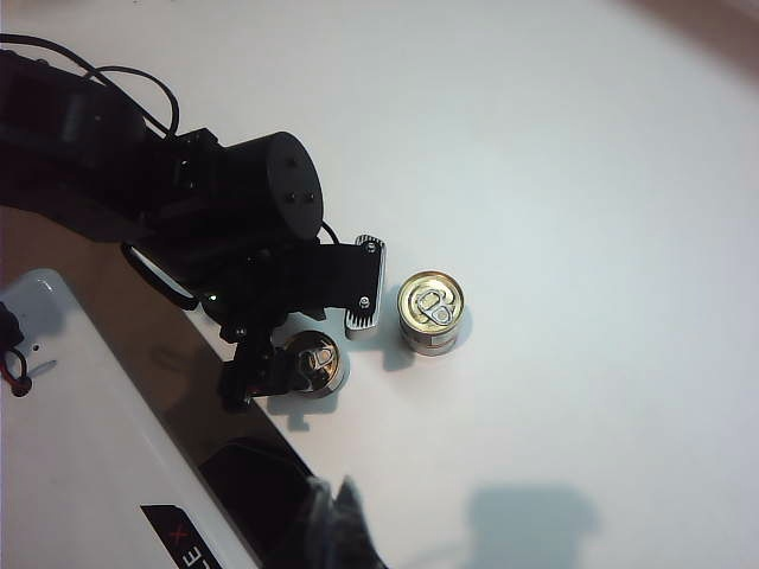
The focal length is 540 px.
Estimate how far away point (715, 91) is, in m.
0.566
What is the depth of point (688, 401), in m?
0.459
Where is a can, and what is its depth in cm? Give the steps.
Location: (431, 299)
Opposite edges: (400, 316), (463, 309)
Size in the image = √((463 - 400)² + (316 - 309)²) = 63 px
Physical size ≈ 5.0 cm
Distance from the camera = focal length × physical size / size in the image = 540 × 5.0 / 63 = 42.9 cm
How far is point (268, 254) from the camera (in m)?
0.368
